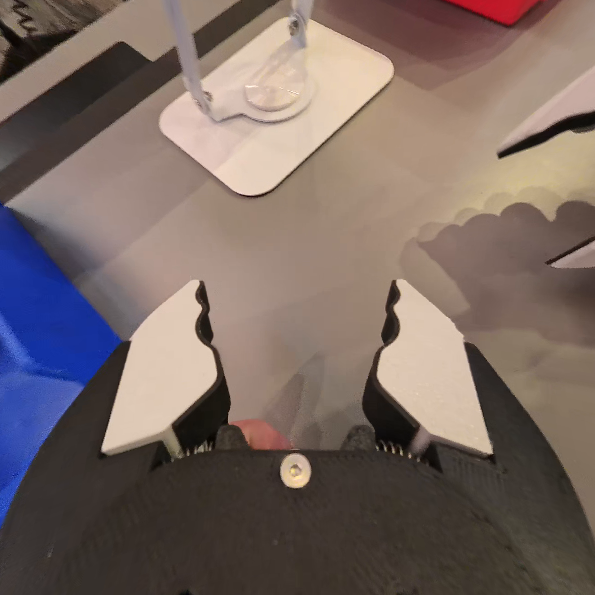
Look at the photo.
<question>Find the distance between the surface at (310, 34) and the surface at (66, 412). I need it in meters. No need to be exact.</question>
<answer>approx. 0.41 meters</answer>
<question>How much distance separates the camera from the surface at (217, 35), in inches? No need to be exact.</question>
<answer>approx. 12 inches</answer>
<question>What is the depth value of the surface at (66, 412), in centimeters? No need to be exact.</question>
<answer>approx. 6 centimeters</answer>
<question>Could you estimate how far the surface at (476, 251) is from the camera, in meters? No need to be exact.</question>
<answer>approx. 0.21 meters</answer>
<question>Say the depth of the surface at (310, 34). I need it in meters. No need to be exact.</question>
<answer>approx. 0.29 meters</answer>
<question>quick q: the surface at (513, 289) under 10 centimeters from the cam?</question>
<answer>no</answer>
